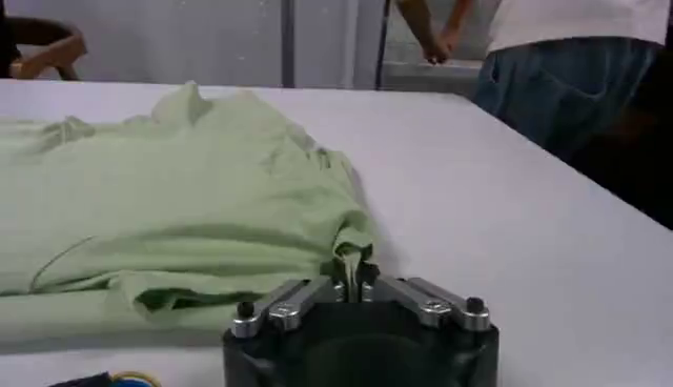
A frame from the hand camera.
How far off is the spot at pixel 148,33 from whoever took this picture?
a: 101 cm
b: 168 cm
=> b
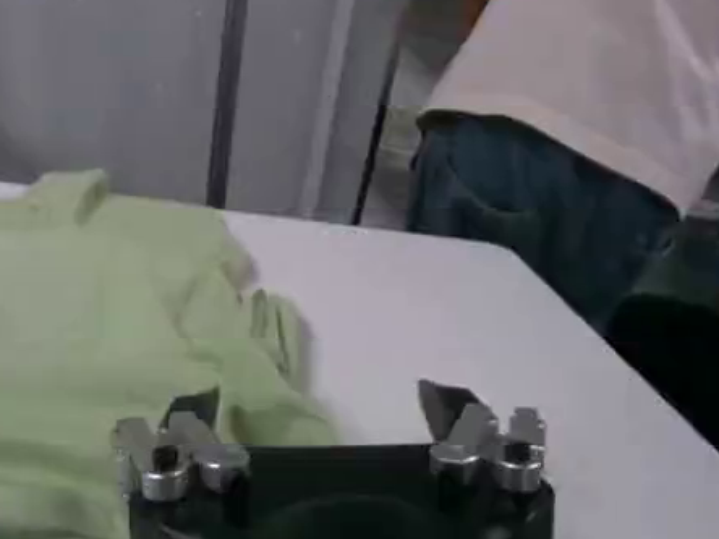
How far off is the spot at pixel 391,303 from whoever took this picture?
a: 21 cm
b: 41 cm
=> b
